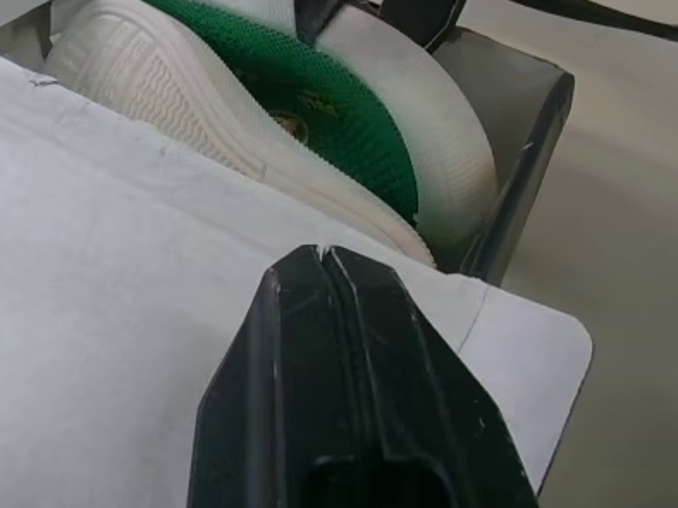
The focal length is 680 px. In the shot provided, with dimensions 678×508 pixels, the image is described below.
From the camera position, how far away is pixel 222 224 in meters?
0.120

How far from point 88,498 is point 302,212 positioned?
0.191ft

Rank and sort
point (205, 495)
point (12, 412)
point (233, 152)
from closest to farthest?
point (205, 495)
point (12, 412)
point (233, 152)

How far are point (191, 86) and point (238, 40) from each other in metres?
0.037

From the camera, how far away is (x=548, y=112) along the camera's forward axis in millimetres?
179

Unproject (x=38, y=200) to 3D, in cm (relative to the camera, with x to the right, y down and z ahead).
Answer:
(-5.7, -1.0, 12.4)

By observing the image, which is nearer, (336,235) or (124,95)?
(336,235)

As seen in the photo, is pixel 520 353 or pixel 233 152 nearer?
pixel 520 353

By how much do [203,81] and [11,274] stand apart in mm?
71

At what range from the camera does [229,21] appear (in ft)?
0.626

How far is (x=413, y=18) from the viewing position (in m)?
0.209

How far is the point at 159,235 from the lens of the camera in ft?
0.396

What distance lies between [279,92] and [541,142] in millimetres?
73

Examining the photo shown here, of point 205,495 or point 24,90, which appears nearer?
point 205,495

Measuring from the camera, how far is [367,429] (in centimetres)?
6.2

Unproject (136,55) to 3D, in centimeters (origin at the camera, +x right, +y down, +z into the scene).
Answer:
(-5.2, -5.1, 16.8)

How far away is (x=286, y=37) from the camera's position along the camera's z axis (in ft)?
0.615

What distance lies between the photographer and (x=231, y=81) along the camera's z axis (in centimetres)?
17.7

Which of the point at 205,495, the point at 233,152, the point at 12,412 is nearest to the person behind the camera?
the point at 205,495

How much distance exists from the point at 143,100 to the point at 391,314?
0.385ft

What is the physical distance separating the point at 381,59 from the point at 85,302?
10.7 centimetres

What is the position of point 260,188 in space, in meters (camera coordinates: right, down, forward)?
(-0.014, -0.012, 0.124)

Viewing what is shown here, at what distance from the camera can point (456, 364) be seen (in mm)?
71
